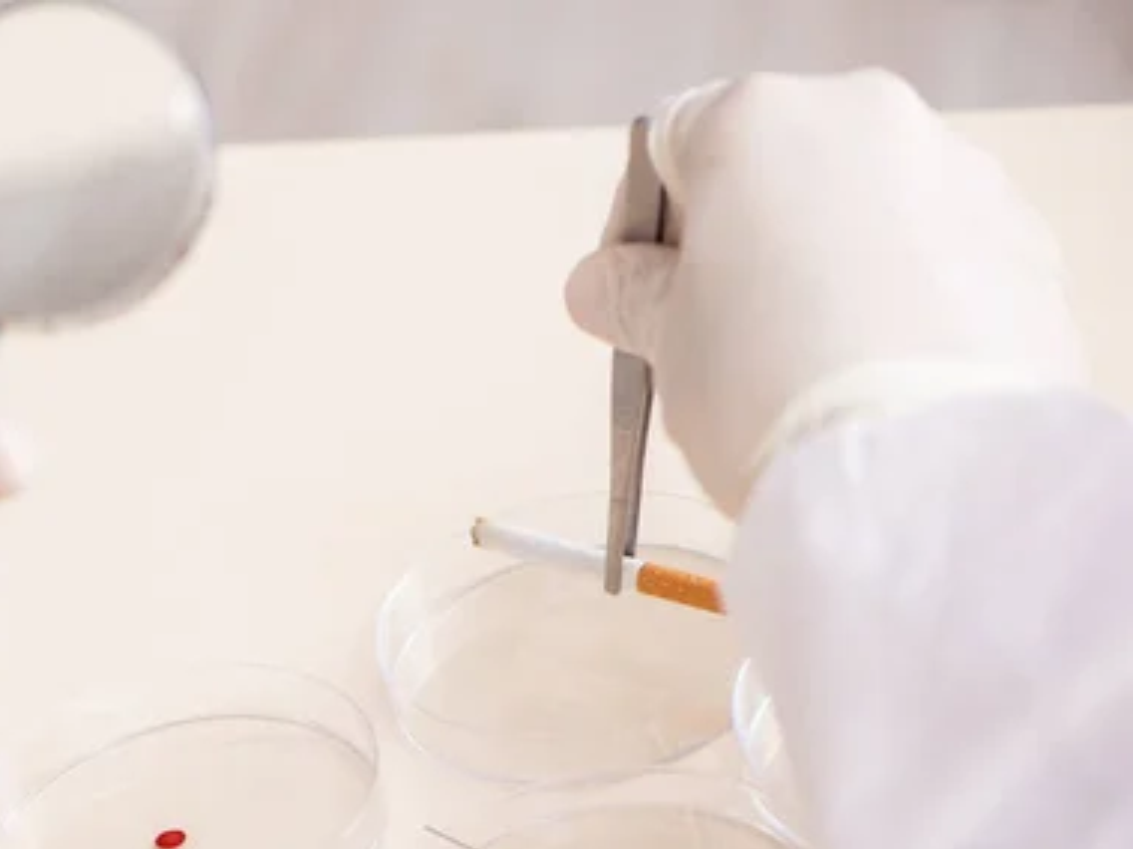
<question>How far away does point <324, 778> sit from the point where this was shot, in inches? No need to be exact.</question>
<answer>27 in.</answer>
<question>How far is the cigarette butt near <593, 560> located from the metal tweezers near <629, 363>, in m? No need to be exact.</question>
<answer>0.05 m.</answer>
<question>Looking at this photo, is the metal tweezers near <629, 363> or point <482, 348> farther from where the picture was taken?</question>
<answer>Point <482, 348>.</answer>
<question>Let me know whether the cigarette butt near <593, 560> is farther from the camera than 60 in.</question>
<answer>No.</answer>
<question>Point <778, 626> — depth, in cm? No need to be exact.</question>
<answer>56 cm.</answer>
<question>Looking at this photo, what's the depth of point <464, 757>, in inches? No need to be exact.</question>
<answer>26 in.</answer>
